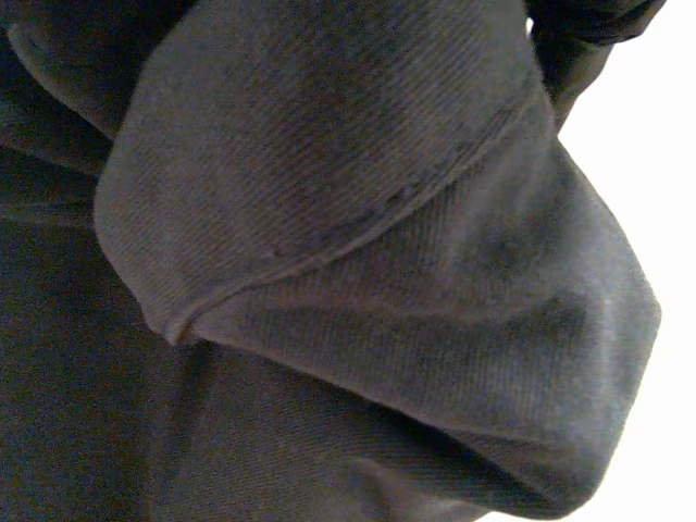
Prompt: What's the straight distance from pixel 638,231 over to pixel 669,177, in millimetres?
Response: 101 millimetres

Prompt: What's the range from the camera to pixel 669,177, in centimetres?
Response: 59.8 centimetres

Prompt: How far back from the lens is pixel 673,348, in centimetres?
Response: 53.6 centimetres

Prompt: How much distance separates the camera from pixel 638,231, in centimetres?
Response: 57.3 centimetres

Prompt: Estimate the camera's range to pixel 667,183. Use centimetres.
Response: 59.6 centimetres

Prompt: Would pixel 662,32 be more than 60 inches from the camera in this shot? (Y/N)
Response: N

